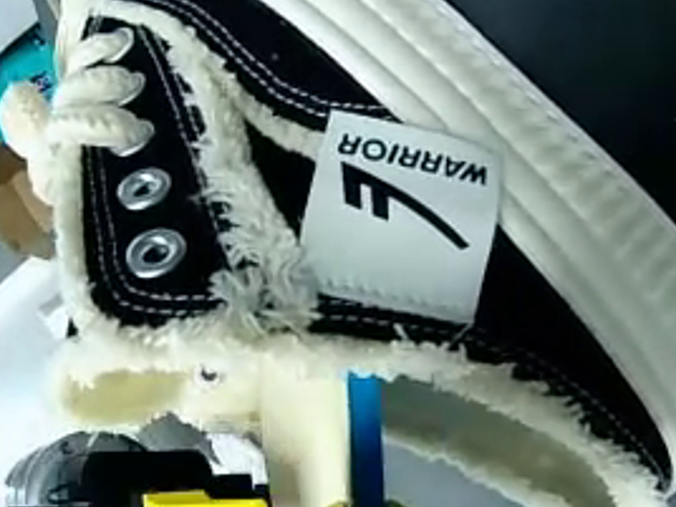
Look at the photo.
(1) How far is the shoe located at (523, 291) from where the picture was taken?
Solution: ~9.1 centimeters
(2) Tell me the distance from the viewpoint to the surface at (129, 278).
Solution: ~9.0 centimeters
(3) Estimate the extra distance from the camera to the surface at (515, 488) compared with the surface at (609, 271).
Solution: ~3.3 centimeters
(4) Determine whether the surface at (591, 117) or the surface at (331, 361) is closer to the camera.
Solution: The surface at (331, 361)
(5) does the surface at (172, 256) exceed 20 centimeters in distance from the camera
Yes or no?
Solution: No
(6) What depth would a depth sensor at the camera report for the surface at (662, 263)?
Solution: ~9.3 centimeters
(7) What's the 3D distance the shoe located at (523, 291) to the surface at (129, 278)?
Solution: ~7.1 centimeters
